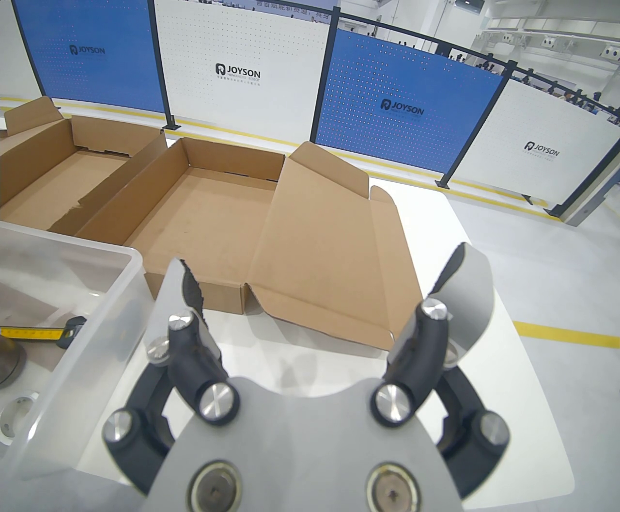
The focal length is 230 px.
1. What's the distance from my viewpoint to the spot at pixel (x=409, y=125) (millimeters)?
around 2153 mm
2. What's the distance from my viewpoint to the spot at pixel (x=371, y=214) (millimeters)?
around 478 mm
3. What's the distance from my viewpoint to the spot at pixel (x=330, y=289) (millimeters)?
around 305 mm
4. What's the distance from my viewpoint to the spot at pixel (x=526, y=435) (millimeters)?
around 251 mm
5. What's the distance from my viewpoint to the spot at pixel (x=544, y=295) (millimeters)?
around 1494 mm
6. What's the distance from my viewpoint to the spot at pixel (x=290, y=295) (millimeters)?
around 270 mm
